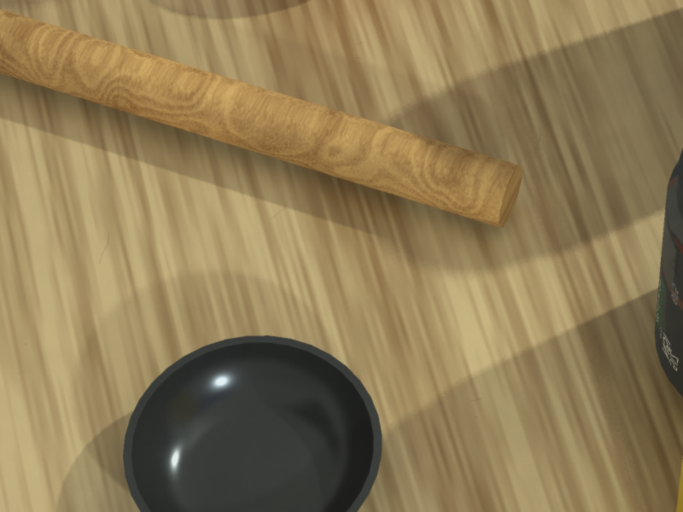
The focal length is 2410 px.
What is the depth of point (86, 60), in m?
0.949
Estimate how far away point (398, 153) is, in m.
0.914
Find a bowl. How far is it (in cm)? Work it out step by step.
Location: (253, 432)
Endpoints: (128, 423), (379, 423)
Apparent size = 379 - 128 = 251 px
Physical size: about 8.9 cm
Depth = focal length * physical size / apparent size = 2410 * 8.9 / 251 = 85.5 cm
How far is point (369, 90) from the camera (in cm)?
96.3
